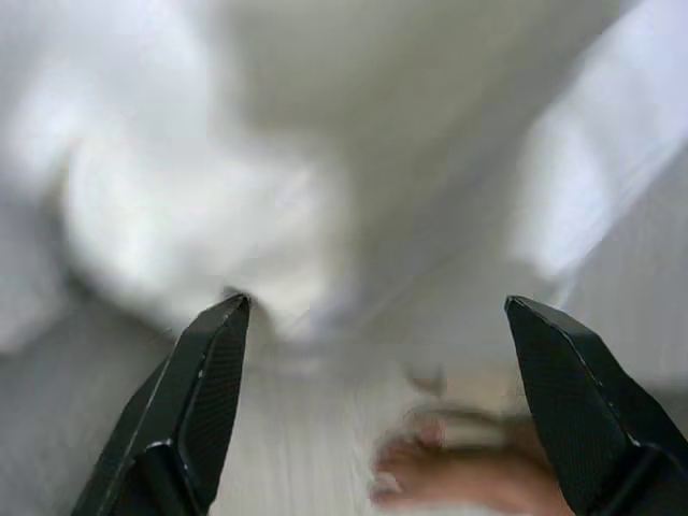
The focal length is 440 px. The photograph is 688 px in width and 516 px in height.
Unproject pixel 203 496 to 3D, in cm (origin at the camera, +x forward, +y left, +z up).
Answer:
(7.3, 2.4, -4.1)

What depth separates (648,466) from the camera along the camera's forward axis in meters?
0.066

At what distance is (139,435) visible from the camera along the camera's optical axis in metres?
0.068

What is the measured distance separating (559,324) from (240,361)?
0.228 ft

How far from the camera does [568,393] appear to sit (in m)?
0.083

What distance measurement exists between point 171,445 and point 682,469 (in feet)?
0.242

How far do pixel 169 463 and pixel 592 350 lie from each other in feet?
0.252

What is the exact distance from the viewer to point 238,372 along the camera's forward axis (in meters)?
0.095

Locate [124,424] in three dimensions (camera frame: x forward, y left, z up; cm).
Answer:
(7.0, 3.6, -2.8)

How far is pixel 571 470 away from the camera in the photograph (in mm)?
81

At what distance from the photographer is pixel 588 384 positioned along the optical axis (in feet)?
0.254

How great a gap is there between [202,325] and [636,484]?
8.2cm

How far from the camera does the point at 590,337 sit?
85 millimetres

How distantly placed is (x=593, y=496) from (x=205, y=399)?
6.9cm

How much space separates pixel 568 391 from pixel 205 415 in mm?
68

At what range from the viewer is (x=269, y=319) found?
3.68 inches

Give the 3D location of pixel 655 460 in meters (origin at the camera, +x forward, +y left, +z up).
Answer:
(0.065, -0.047, -0.031)

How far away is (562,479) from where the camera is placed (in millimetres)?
82
